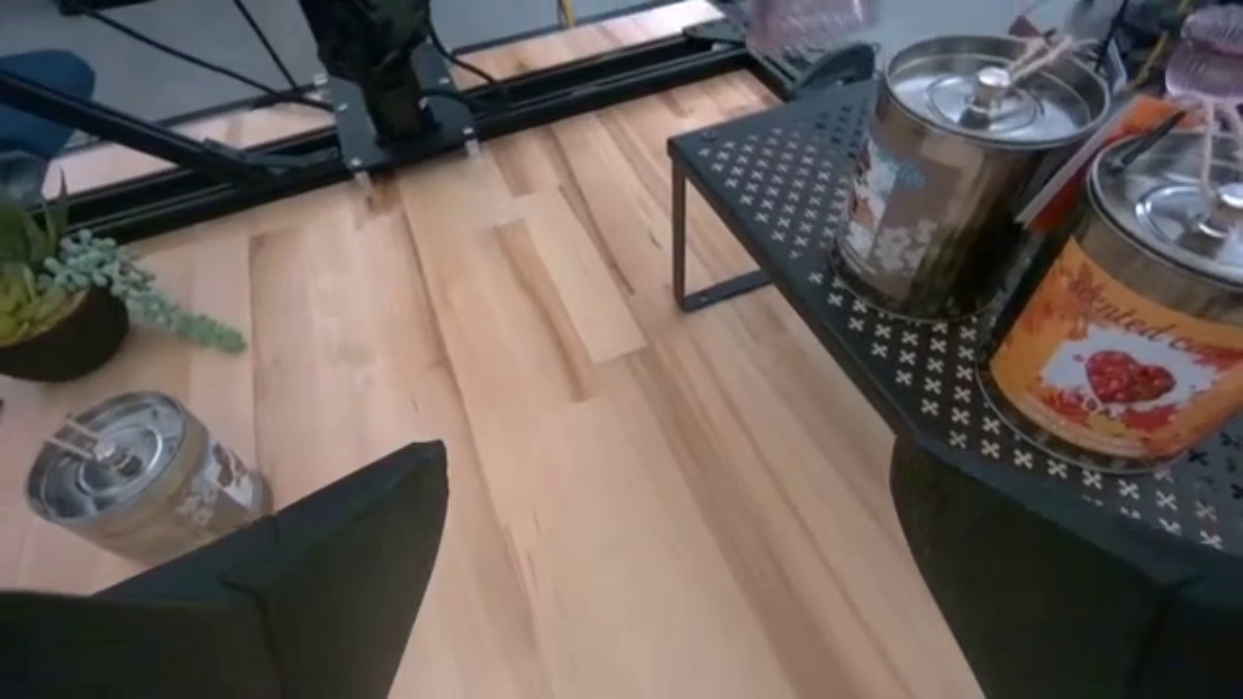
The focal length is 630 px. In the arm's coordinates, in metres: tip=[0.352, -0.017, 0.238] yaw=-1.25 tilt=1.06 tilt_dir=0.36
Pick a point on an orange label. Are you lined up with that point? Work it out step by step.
Orange label: at (1115, 369)
Spot straight below the gripper: below the picture
Gap right in the picture ≈ 0.140 m
Gap up in the picture ≈ 0.065 m
Picture right, in the arm's axes = (cos(yaw), sin(yaw)) = (cos(-1.25), sin(-1.25)) = (0.315, -0.949)
Picture up, in the arm's axes = (-sin(yaw), cos(yaw)) = (0.949, 0.315)
Move = gap right × picture right + gap up × picture up = 0.140 × (0.315, -0.949) + 0.065 × (0.949, 0.315) = (0.106, -0.112) m
New position = tip + move = (0.352, -0.017) + (0.106, -0.112) = (0.458, -0.129) m
Distance to move = √(0.106² + (-0.112)²) = 0.154 m
Lined up (within 0.02 m)? 0.154 ≥ 0.02, so no
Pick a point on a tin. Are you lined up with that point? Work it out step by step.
Tin: at (136, 478)
Spot straight below the gripper: below the picture
Gap right in the picture ≈ -0.262 m
Gap up in the picture ≈ 0.096 m
Picture right, in the arm's axes = (cos(yaw), sin(yaw)) = (cos(-1.25), sin(-1.25)) = (0.315, -0.949)
Picture up, in the arm's axes = (-sin(yaw), cos(yaw)) = (0.949, 0.315)
Move = gap right × picture right + gap up × picture up = -0.262 × (0.315, -0.949) + 0.096 × (0.949, 0.315) = (0.009, 0.279) m
New position = tip + move = (0.352, -0.017) + (0.009, 0.279) = (0.361, 0.262) m
Distance to move = √(0.009² + 0.279²) = 0.279 m
Lined up (within 0.02 m)? 0.279 ≥ 0.02, so no
